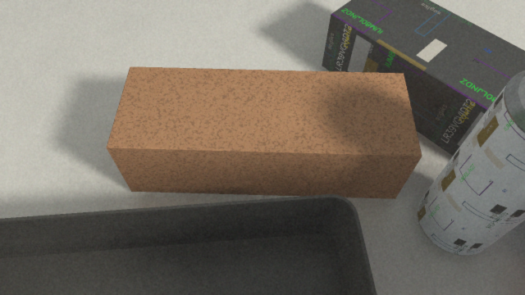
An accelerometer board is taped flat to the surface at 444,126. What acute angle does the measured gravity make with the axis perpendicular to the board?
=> 90 degrees
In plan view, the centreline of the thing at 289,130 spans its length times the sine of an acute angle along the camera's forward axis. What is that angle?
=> 2 degrees
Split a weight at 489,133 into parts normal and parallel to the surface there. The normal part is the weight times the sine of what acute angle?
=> 0 degrees
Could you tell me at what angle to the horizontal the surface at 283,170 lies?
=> 90 degrees
